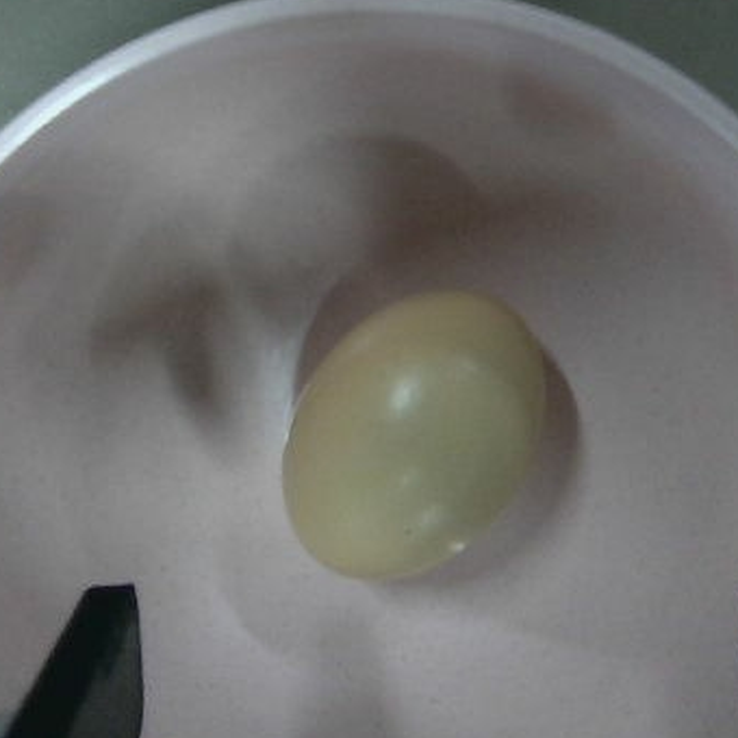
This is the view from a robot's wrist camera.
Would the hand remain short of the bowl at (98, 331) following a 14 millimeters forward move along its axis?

Yes

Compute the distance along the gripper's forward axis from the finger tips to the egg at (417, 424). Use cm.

Approximately 1.4 centimeters

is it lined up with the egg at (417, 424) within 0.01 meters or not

No

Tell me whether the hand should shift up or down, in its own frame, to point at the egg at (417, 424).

Up

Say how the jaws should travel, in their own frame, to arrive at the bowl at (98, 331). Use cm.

6.1 centimeters to the left, 3.9 centimeters up, 3.1 centimeters forward

